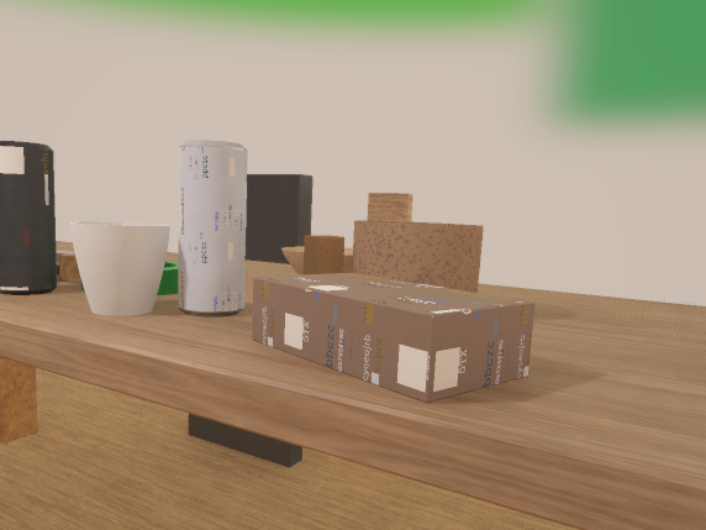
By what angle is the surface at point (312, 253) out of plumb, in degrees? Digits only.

0

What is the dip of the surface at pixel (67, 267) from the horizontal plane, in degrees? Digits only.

90

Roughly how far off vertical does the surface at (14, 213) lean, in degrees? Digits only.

0

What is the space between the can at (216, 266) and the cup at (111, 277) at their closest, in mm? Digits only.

7

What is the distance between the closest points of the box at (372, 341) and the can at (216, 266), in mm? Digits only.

77

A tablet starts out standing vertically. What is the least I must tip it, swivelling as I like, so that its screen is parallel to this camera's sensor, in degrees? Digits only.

5

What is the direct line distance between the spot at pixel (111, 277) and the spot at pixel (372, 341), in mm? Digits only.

230

